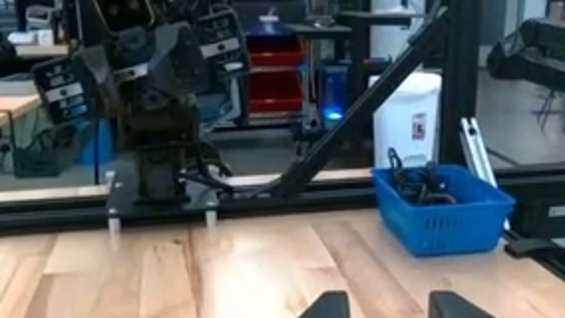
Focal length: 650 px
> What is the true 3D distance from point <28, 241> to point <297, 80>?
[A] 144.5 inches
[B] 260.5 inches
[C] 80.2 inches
[A] 144.5 inches
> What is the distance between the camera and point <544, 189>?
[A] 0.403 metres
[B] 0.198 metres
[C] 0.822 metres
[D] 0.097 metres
[C] 0.822 metres
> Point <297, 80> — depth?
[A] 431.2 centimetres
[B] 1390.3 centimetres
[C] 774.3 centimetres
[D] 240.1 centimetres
[A] 431.2 centimetres
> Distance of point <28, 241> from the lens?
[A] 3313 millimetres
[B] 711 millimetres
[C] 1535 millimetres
[B] 711 millimetres
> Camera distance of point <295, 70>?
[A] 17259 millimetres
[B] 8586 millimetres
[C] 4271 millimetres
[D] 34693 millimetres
[C] 4271 millimetres
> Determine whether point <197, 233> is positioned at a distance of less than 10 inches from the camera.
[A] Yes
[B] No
[B] No
